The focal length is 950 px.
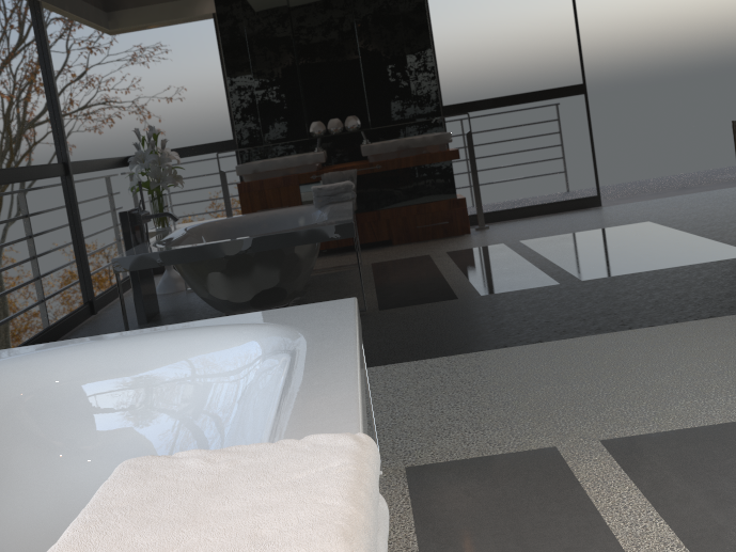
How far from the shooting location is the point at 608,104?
382 centimetres

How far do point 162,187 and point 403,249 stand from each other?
1.02 m

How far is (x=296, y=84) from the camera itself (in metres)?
3.78

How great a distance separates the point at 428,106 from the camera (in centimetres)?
381

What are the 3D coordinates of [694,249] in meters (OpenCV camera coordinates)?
(1.32, -0.11, 3.91)

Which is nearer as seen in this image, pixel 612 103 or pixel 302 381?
pixel 302 381

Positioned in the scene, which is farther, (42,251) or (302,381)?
(42,251)

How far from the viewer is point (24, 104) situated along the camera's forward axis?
377 centimetres

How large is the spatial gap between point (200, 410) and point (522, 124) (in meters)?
1.95

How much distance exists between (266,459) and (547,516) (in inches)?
56.1

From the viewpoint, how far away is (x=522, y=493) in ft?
8.07

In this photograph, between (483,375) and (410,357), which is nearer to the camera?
(483,375)

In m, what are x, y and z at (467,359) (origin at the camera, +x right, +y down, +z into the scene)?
(0.40, 0.33, 3.87)

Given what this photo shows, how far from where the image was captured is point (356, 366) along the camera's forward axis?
1.92 metres

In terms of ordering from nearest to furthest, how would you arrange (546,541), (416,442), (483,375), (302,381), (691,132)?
(302,381) → (546,541) → (416,442) → (483,375) → (691,132)

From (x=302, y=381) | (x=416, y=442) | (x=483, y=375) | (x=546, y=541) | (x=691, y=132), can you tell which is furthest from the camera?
(x=691, y=132)

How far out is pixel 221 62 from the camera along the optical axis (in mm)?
3764

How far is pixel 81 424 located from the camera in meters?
2.53

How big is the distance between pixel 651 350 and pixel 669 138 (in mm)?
875

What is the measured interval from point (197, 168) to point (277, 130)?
0.36m

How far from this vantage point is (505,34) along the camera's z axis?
12.4 feet

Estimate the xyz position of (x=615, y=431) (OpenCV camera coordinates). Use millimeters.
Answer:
(713, 449, 2810)

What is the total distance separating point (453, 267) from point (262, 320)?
149 centimetres
